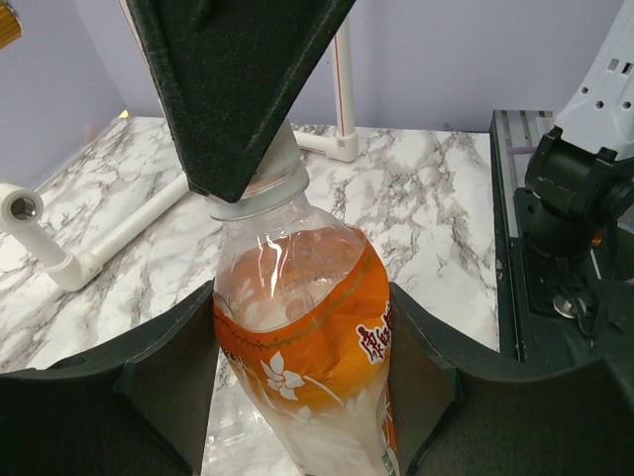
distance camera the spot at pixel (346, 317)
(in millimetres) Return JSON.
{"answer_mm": 111}
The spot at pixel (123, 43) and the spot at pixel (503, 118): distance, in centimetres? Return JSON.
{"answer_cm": 70.8}
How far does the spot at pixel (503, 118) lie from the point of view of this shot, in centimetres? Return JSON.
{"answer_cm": 65.1}
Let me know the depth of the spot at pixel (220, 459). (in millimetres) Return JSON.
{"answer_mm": 331}
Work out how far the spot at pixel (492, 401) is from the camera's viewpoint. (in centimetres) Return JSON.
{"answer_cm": 5.1}
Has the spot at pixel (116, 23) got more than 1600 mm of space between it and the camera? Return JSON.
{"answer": false}
